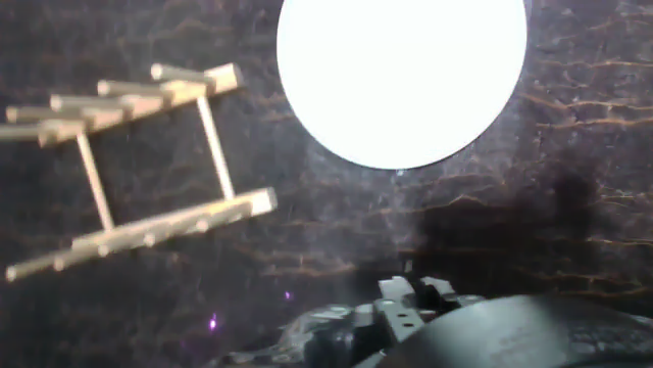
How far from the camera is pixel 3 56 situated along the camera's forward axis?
394 millimetres

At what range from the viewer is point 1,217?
41.2 centimetres
